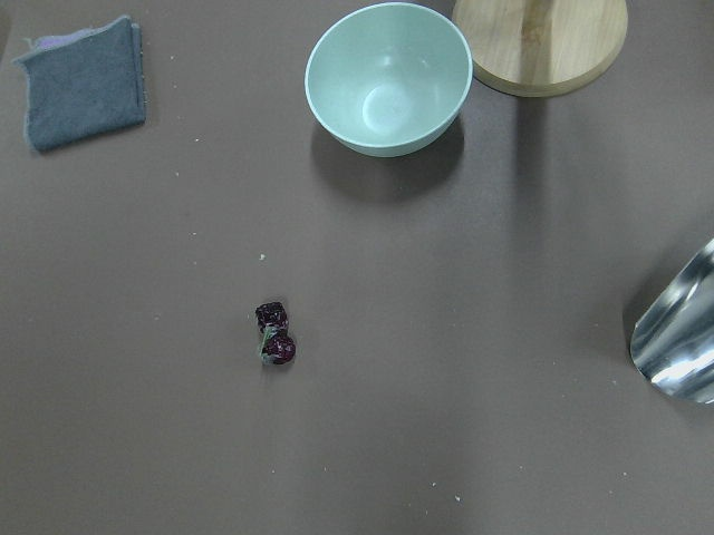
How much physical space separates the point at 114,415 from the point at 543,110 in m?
0.45

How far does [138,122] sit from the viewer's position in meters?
0.50

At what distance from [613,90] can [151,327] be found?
0.44m

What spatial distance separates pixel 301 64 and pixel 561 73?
0.23 m

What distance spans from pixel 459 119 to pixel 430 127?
3.4 centimetres

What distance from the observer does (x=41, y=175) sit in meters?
0.51

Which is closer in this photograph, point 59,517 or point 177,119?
point 59,517

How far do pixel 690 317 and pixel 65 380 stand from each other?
19.59 inches

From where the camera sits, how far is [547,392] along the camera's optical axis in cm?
38.1

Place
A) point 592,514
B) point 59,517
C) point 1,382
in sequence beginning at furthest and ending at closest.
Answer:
point 1,382 > point 59,517 > point 592,514

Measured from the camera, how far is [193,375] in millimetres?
430

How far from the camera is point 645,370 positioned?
0.37 metres

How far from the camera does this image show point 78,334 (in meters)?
0.46

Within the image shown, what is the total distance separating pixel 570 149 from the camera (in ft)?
1.40

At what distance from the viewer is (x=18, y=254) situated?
49.0 centimetres

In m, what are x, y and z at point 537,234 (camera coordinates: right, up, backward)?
(0.143, 0.025, -0.413)

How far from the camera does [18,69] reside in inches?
21.71

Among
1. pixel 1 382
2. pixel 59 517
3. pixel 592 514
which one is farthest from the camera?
pixel 1 382

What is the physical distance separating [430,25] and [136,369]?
37.9cm

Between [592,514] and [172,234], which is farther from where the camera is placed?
[172,234]

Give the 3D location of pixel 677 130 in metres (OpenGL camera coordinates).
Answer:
(0.258, 0.109, -0.416)

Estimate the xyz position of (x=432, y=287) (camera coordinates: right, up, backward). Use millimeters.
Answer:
(60, -17, -416)

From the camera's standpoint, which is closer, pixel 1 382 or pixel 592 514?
pixel 592 514
